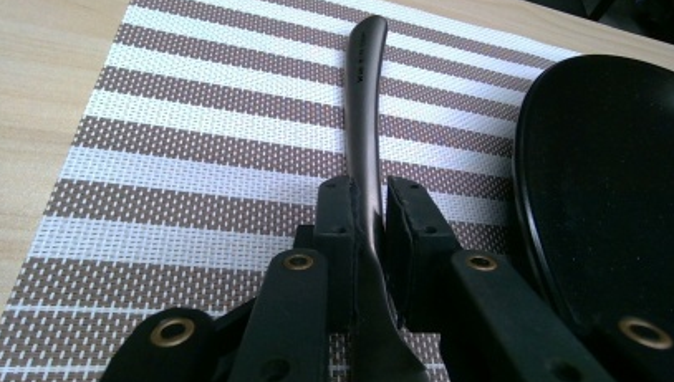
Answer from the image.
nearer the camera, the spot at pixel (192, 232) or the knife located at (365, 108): spot at pixel (192, 232)
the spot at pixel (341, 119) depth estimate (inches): 5.4
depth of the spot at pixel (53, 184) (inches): 3.9
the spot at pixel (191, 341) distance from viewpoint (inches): 2.2
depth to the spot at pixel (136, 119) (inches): 4.5
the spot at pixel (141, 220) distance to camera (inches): 3.9
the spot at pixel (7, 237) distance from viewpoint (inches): 3.5
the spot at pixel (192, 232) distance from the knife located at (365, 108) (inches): 2.7
